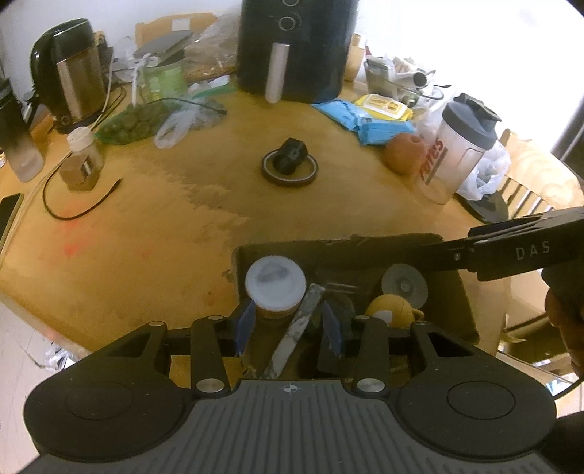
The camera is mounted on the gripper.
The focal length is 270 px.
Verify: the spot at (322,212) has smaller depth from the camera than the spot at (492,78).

Yes

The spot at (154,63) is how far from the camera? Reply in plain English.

Close to 15.0 inches.

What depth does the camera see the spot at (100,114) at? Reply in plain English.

The spot at (100,114) sits about 18.4 inches away.

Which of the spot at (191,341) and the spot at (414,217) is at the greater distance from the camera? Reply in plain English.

The spot at (414,217) is farther.

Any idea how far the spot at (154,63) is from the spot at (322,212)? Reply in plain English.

Close to 16.5 inches.

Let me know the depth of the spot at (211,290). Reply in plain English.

That's 11.5 inches.

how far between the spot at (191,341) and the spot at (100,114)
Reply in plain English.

Close to 25.9 inches.

